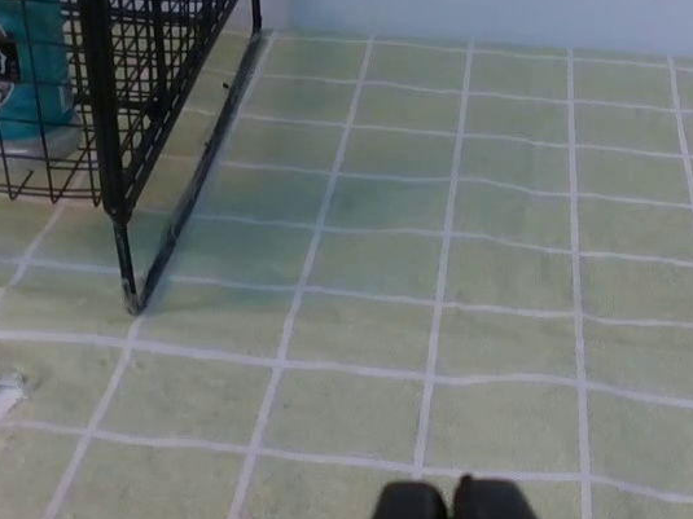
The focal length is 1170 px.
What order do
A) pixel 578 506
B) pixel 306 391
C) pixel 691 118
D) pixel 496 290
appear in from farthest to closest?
pixel 691 118
pixel 496 290
pixel 306 391
pixel 578 506

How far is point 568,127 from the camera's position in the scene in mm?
531

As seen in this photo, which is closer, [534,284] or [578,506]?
[578,506]

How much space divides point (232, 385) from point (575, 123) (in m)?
0.232

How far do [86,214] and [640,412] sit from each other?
22.5cm

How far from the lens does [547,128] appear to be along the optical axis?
0.528 m

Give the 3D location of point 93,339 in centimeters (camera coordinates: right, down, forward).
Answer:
(-8.4, 2.7, 39.9)

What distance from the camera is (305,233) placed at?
1.490 ft

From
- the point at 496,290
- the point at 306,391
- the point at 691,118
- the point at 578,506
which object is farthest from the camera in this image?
the point at 691,118

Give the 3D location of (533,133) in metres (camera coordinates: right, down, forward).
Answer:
(0.084, -0.057, 0.525)

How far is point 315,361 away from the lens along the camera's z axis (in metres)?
0.390

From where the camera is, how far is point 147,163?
0.425 m

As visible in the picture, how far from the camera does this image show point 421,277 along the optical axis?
430 mm

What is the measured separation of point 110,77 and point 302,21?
259mm

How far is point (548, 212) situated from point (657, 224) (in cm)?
4.4

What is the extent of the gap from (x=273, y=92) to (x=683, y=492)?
0.943 ft

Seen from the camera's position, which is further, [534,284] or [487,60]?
[487,60]

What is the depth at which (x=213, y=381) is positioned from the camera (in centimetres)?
38.2

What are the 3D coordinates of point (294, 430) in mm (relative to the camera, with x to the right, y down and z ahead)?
(-16, 53, 363)

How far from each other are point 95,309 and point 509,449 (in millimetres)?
153

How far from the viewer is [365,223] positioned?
1.510 ft

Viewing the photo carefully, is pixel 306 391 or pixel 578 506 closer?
pixel 578 506

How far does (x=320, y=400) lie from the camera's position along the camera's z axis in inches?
14.76
